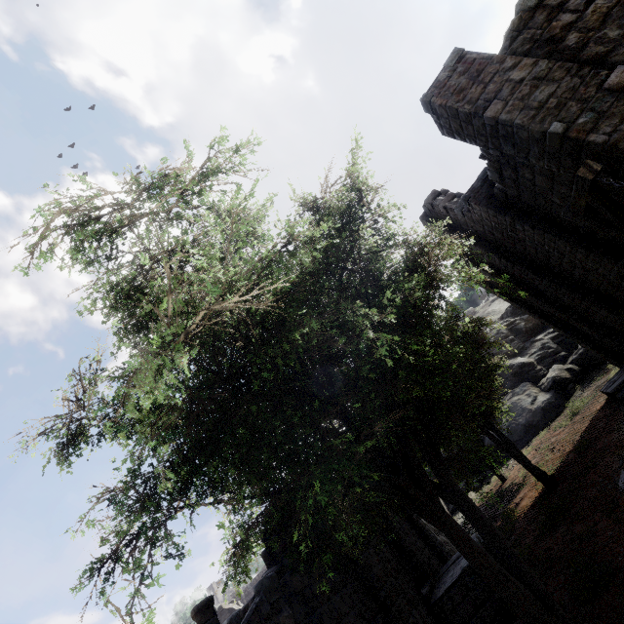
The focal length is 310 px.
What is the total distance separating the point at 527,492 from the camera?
1661 centimetres

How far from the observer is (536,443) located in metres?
23.1

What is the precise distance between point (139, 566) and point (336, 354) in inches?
147

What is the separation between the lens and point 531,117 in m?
6.15

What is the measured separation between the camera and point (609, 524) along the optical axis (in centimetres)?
941

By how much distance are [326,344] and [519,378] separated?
107 ft

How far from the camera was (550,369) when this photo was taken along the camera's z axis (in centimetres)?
2830

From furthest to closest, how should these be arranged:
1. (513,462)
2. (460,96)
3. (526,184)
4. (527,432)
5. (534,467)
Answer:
(527,432)
(513,462)
(534,467)
(526,184)
(460,96)

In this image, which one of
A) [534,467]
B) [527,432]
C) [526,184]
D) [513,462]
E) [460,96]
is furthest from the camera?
[527,432]

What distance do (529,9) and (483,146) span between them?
274 centimetres

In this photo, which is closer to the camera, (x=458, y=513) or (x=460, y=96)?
(x=460, y=96)

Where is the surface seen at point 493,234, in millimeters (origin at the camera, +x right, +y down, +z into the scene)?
(8168, -3482, 14016)

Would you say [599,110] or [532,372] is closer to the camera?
[599,110]

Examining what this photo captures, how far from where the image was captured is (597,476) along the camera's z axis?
12.2 meters

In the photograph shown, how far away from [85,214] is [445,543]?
22265 mm

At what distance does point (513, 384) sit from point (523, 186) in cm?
2793

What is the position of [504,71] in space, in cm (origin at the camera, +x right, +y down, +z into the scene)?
(409, -511, 663)

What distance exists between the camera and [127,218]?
4.51 m

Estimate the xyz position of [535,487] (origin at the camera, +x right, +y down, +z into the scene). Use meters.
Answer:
(11.76, 9.19, 16.39)

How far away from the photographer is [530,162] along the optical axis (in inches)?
281

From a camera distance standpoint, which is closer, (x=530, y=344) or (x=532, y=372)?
(x=532, y=372)

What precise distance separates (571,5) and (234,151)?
779 centimetres

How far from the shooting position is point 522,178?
344 inches
